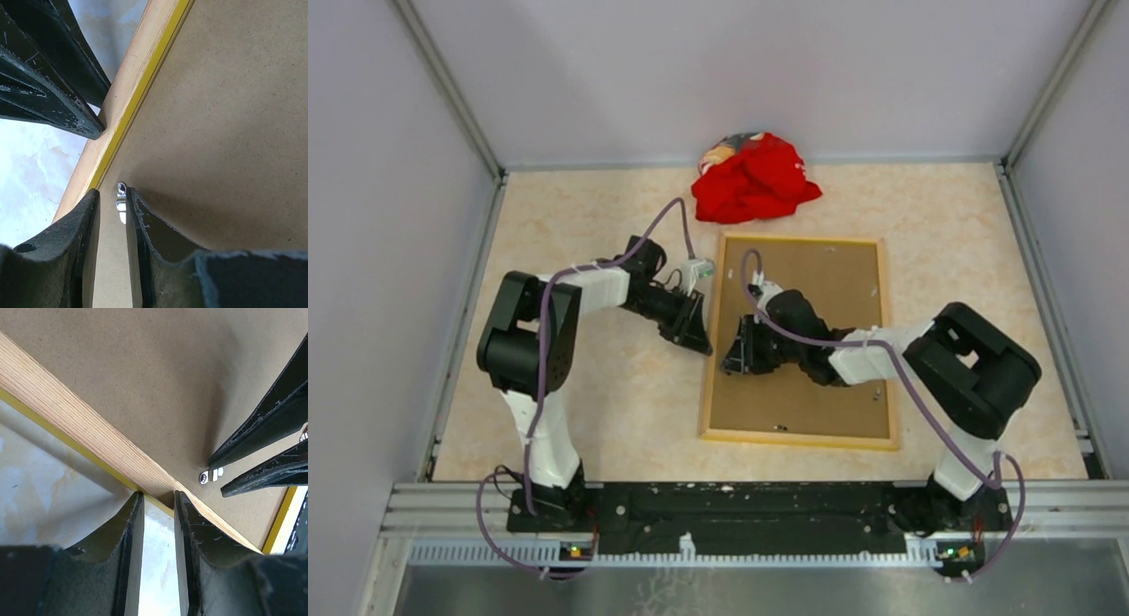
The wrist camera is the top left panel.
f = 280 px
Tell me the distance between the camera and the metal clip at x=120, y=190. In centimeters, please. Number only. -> 15.5
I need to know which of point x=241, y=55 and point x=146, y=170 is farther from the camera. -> point x=146, y=170
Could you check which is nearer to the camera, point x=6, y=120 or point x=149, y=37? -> point x=149, y=37
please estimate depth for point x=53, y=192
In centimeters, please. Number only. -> 20.7
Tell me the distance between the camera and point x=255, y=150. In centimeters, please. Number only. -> 11.6
